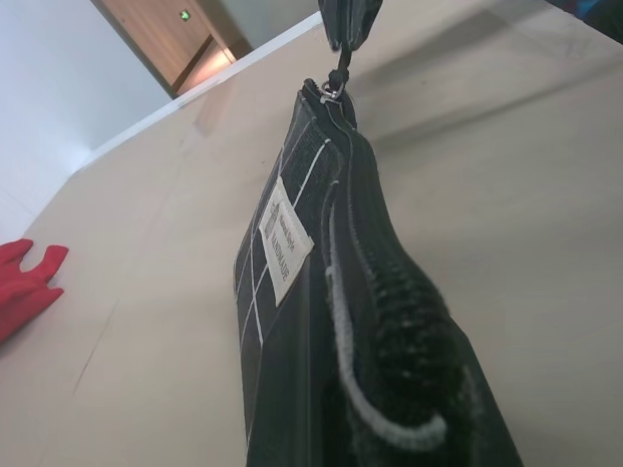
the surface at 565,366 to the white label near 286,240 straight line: 4 inches
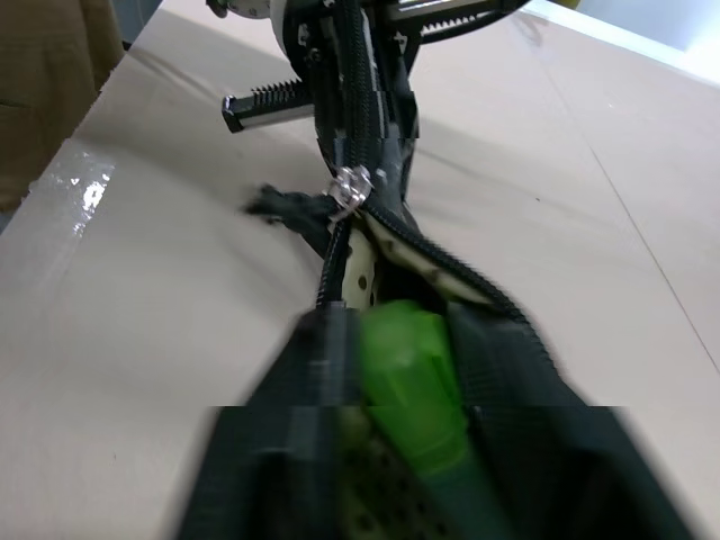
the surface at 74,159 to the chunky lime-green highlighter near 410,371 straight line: 9 inches
